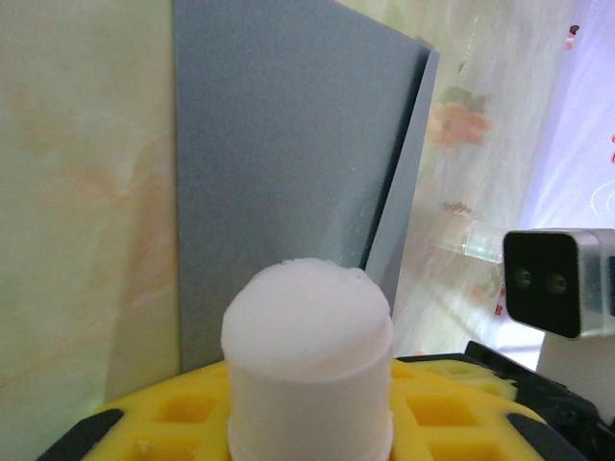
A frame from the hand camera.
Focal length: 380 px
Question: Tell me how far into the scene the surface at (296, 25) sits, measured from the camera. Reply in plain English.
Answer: Along the camera's viewing axis, the surface at (296, 25) is 80 mm out.

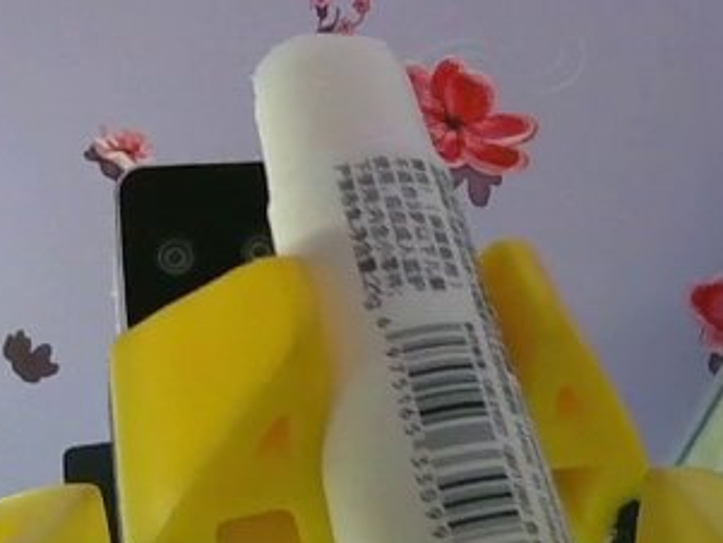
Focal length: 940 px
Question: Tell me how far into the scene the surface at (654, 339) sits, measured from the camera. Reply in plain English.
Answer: Along the camera's viewing axis, the surface at (654, 339) is 700 mm out.

